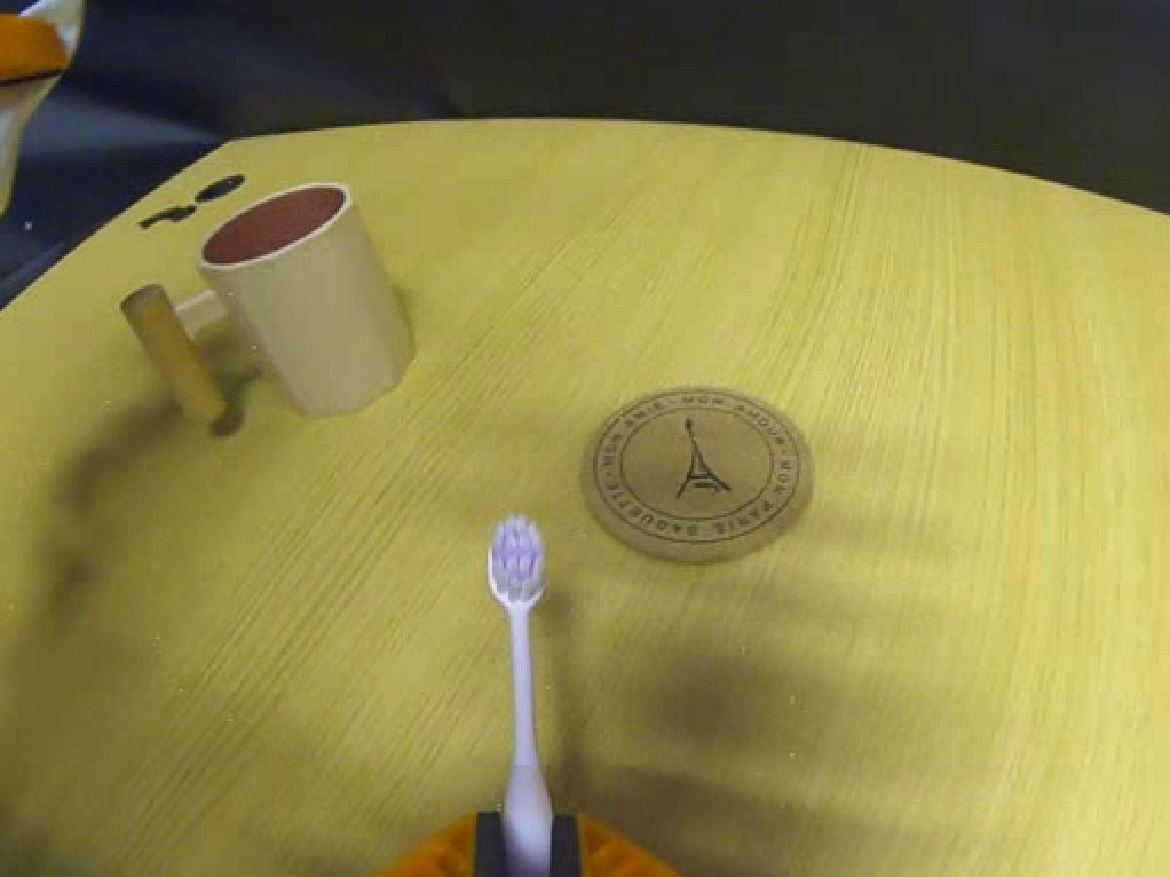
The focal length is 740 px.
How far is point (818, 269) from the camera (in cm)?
35.5
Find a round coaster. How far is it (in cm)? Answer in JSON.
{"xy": [704, 452], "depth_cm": 29.2}
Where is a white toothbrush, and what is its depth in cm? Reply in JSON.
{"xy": [520, 550], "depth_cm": 18.5}
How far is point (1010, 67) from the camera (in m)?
0.288
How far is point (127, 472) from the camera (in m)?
0.370
